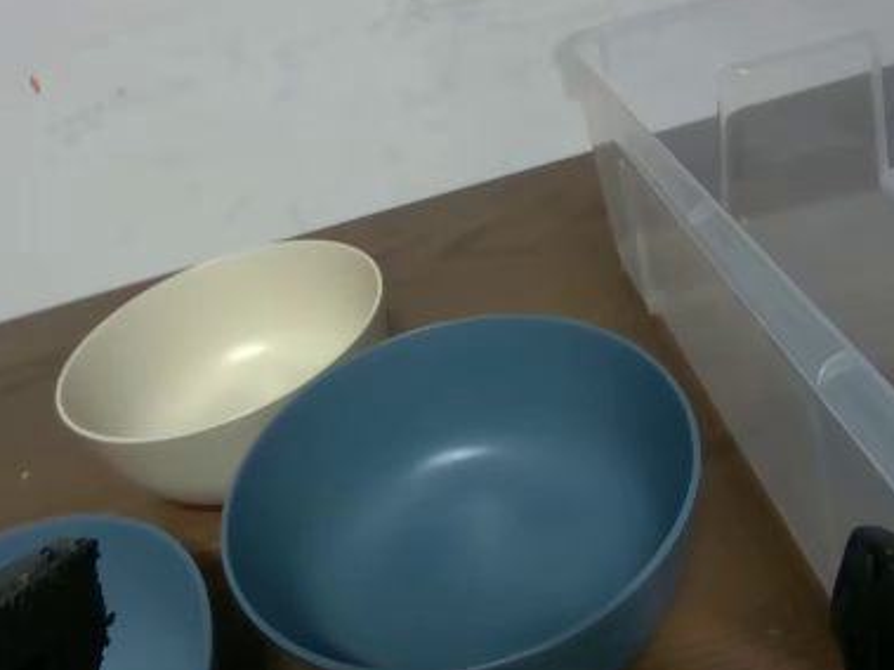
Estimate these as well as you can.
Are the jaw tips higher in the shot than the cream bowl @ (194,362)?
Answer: No.
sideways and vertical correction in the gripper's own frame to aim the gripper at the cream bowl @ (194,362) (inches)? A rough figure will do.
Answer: It's 6 inches to the left and 6 inches down.
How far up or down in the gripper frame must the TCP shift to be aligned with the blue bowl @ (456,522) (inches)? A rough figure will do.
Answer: For the arm to point straight at the blue bowl @ (456,522), its up/down shift in gripper coordinates is 6 inches down.
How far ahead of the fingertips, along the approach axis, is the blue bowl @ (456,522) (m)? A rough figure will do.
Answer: 0.18 metres along the approach axis.
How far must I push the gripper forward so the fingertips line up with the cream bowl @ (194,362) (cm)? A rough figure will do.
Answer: Around 32 centimetres to go.
